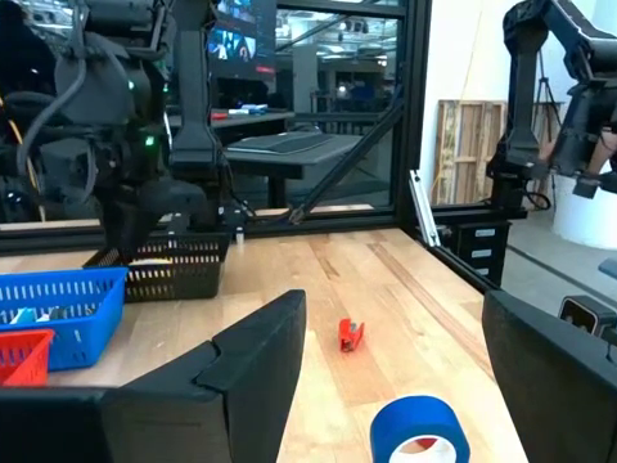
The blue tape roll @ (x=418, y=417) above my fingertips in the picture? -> No.
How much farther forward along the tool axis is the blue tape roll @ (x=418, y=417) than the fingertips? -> 11.3 cm more.
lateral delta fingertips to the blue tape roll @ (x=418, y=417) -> Roughly 3.0 cm to the right for the blue tape roll @ (x=418, y=417).
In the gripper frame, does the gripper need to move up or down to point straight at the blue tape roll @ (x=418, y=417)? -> In the gripper's frame, pointing straight at the blue tape roll @ (x=418, y=417) requires the gripper to move down.
